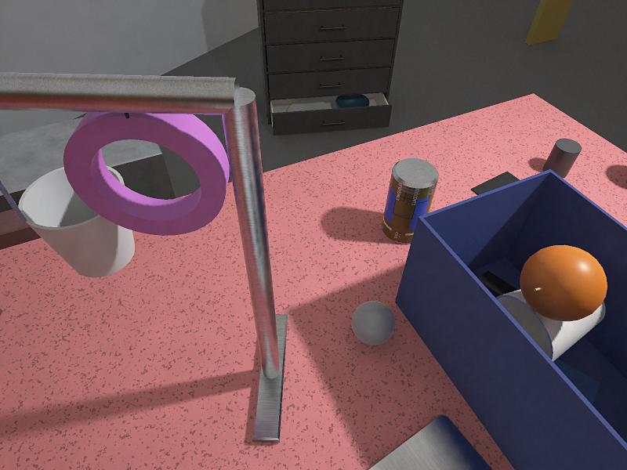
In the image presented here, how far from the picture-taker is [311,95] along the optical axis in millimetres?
2395

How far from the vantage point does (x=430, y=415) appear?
1.673 feet

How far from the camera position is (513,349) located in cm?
41.0

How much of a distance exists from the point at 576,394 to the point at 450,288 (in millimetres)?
154

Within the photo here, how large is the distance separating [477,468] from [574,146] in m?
0.582

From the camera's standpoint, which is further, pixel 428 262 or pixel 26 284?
pixel 26 284

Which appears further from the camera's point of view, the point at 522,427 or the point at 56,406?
the point at 56,406

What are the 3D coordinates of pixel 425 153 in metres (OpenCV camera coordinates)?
(0.215, -0.156, 0.845)

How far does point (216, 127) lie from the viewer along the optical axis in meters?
2.478

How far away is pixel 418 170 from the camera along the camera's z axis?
61.9cm

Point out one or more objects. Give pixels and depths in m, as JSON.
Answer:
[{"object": "ball", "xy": [373, 323], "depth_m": 0.533}, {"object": "cup", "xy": [80, 241], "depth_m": 0.356}, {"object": "cylinder", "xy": [563, 157], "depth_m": 0.768}]

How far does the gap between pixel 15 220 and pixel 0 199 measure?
0.108 meters

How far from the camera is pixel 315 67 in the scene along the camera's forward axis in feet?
7.488

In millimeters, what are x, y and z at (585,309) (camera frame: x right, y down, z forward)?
(258, 70, 416)

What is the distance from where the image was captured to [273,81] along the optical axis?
2.305 m

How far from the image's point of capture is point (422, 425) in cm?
50.2

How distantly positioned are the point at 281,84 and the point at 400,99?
0.799m
